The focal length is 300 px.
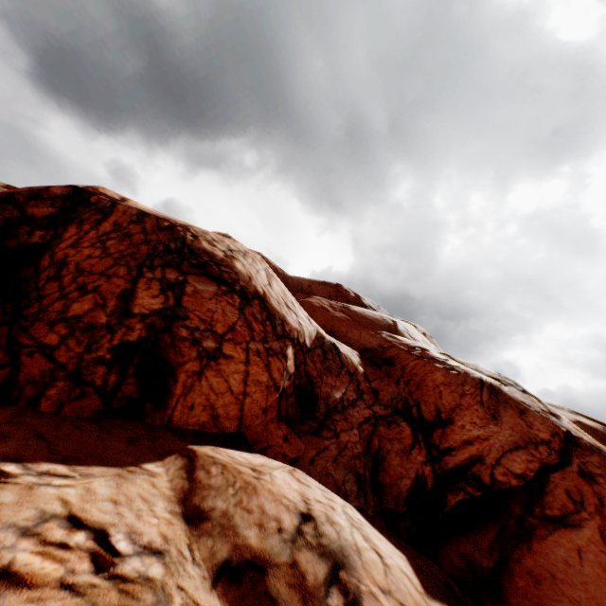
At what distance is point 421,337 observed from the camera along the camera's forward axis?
20719 mm

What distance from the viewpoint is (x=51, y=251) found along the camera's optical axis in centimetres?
840

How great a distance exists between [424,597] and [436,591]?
64 centimetres

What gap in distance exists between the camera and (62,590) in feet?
11.0

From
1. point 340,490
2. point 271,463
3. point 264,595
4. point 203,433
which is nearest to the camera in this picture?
point 264,595

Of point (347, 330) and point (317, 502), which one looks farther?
point (347, 330)

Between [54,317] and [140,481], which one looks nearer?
[140,481]

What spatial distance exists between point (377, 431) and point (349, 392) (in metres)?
1.76

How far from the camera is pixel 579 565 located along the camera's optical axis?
10.9 m

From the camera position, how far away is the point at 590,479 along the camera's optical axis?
39.9 ft

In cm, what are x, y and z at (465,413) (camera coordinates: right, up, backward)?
(651, -442, -1215)

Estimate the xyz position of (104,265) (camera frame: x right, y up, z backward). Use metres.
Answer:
(-5.17, 0.97, -7.89)

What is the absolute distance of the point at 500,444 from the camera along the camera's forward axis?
12.0 m

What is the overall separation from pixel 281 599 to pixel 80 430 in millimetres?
4834

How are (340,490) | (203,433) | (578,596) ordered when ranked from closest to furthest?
(203,433), (340,490), (578,596)

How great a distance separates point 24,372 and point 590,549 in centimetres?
1867

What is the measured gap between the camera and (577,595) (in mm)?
10555

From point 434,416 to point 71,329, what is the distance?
499 inches

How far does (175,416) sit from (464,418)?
10.7 meters

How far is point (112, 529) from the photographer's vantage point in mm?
4355

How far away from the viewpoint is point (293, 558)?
16.0ft

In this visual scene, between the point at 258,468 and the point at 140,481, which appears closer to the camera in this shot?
the point at 140,481

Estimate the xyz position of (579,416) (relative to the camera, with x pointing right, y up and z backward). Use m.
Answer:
(20.14, -8.23, -22.03)
